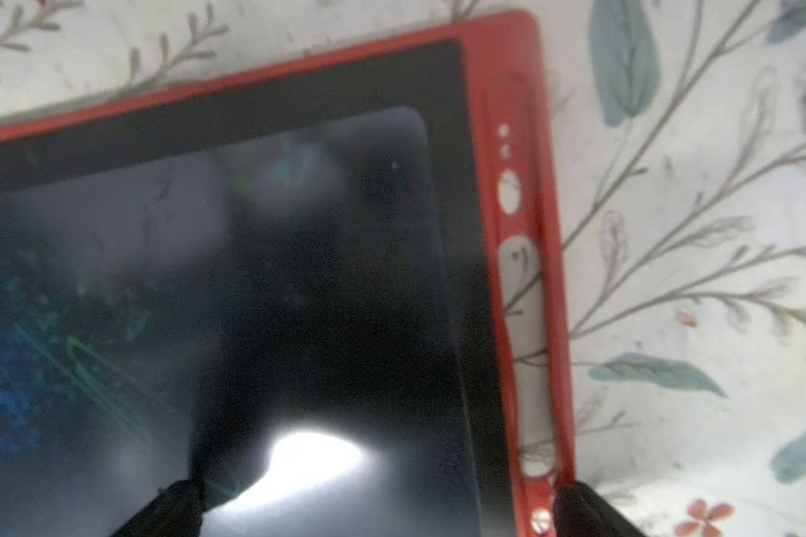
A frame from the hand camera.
How much should the end effector move right or left, up or down, and forward or back to get to the red tablet seen at (x=270, y=287)?
2.6 centimetres left, then 5.1 centimetres up, then 1.3 centimetres forward.

